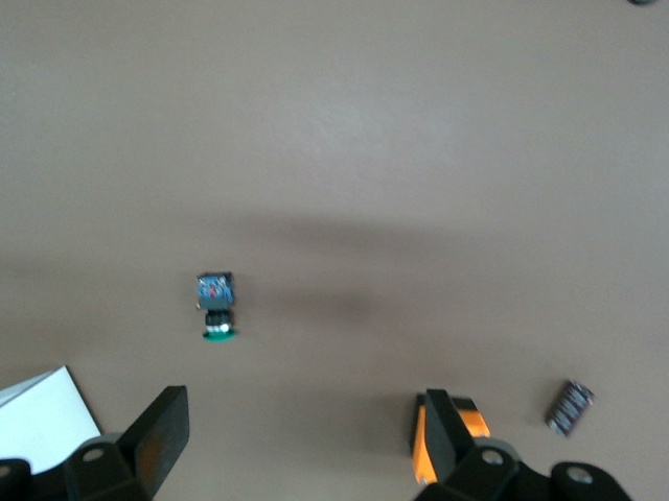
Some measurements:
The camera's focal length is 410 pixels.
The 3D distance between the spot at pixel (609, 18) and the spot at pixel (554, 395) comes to 431 mm.
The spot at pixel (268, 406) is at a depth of 519 mm.
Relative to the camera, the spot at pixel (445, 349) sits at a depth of 494 mm.
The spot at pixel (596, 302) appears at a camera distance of 476 mm.
